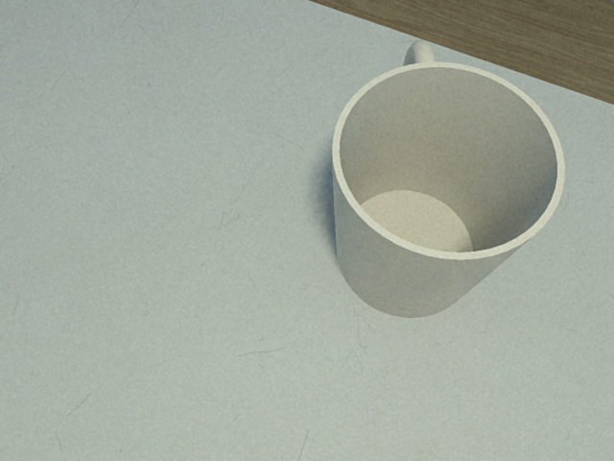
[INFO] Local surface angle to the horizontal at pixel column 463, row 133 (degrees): 86
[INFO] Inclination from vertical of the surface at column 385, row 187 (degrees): 5
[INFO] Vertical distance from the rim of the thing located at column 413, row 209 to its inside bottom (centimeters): 9.9
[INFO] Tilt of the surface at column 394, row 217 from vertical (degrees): 90
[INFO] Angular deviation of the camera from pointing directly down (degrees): 25
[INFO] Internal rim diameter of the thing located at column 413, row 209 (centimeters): 8.7
